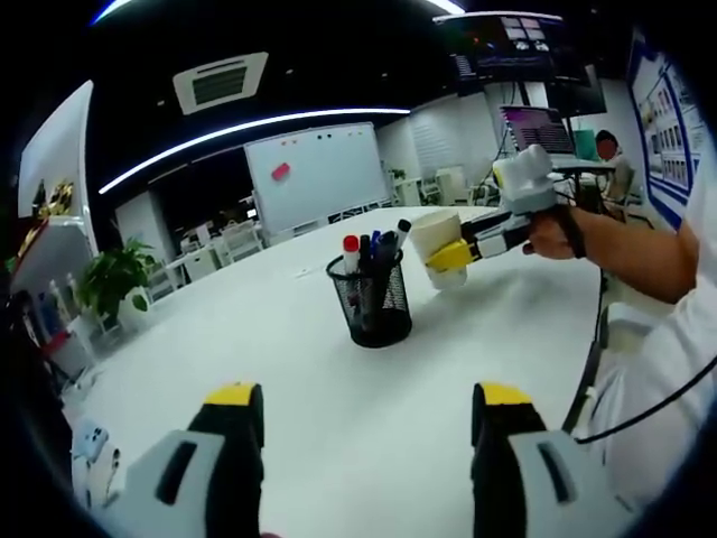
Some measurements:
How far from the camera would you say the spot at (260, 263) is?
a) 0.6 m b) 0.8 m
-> b
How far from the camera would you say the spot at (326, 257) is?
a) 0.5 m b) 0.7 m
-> b
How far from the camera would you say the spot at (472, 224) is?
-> 0.3 m
